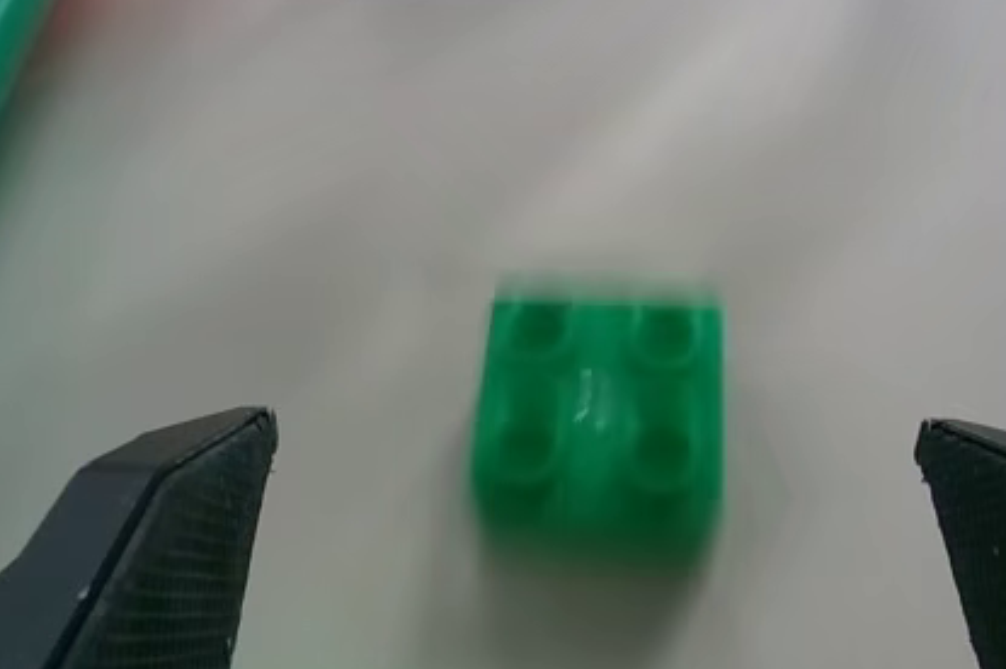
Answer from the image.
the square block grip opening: 3.4 cm.
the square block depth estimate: 13.3 cm.
